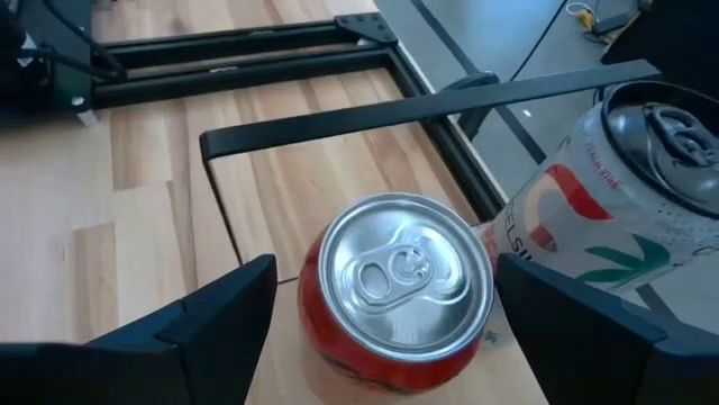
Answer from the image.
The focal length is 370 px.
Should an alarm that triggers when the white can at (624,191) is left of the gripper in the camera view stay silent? yes
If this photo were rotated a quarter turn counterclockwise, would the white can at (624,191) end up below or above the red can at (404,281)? above
